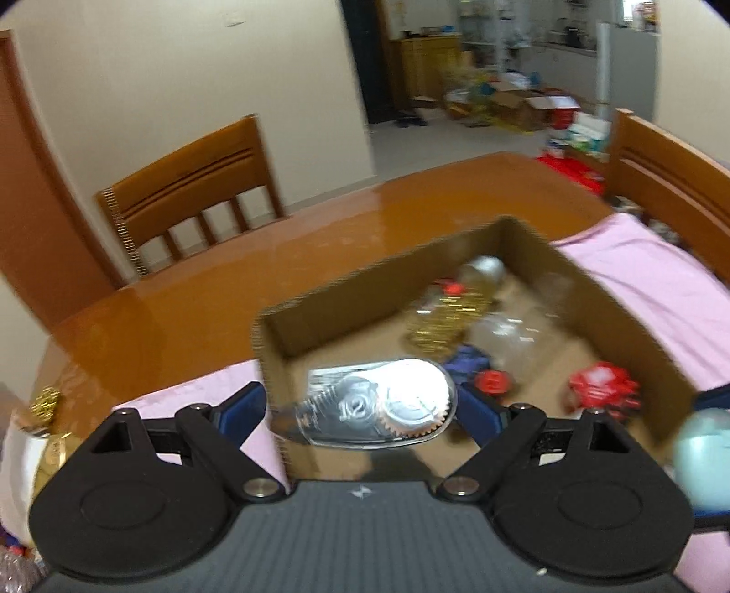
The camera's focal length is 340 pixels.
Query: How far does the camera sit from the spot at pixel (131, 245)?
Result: 23.9 in
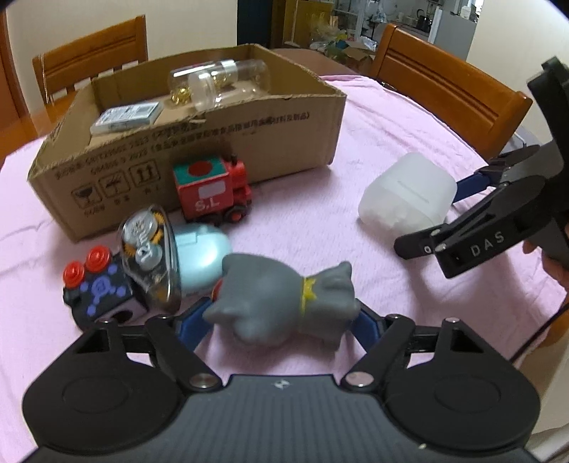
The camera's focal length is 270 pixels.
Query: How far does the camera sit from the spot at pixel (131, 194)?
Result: 6.8 in
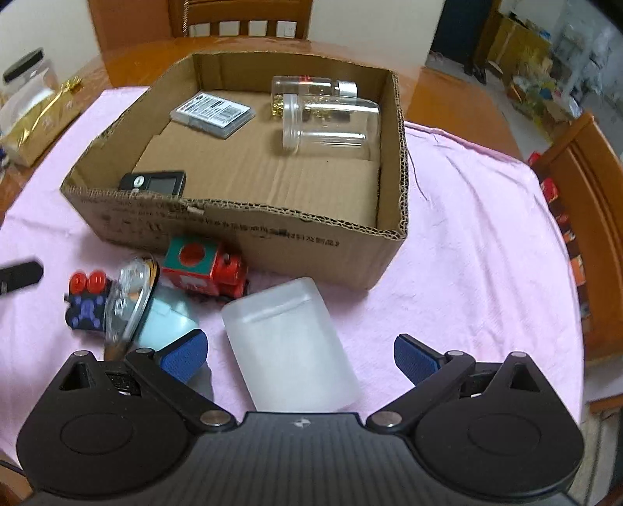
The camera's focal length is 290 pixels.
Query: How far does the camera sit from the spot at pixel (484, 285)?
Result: 9.1 in
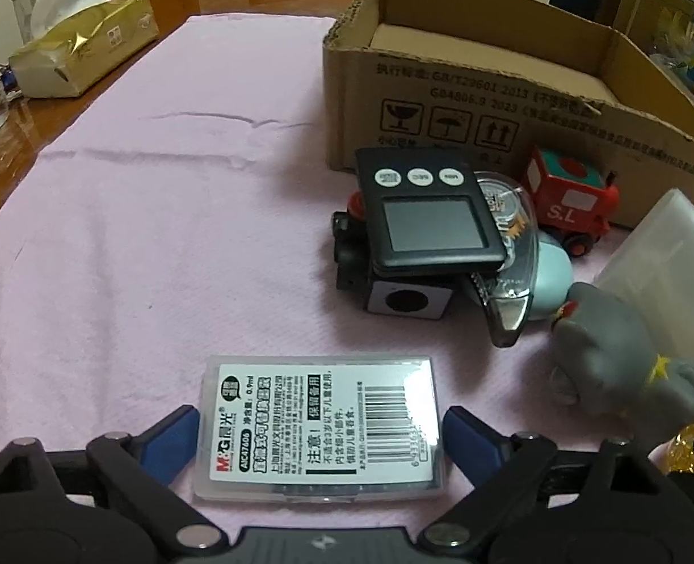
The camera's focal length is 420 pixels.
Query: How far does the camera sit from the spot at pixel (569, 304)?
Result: 6.2 in
